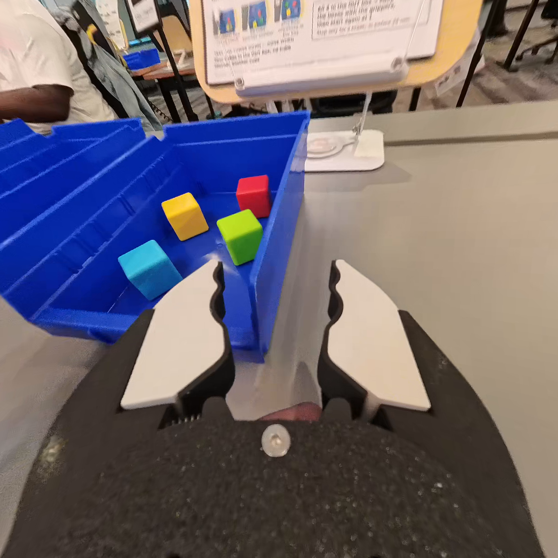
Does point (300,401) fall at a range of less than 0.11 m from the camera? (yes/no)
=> no
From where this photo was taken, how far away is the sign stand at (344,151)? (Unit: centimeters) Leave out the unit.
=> 43
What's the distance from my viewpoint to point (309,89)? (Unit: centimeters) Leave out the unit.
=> 30
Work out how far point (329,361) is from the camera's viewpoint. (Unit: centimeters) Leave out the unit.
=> 7
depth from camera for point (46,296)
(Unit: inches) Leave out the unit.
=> 8
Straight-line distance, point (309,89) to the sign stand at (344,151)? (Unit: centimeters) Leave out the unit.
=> 15
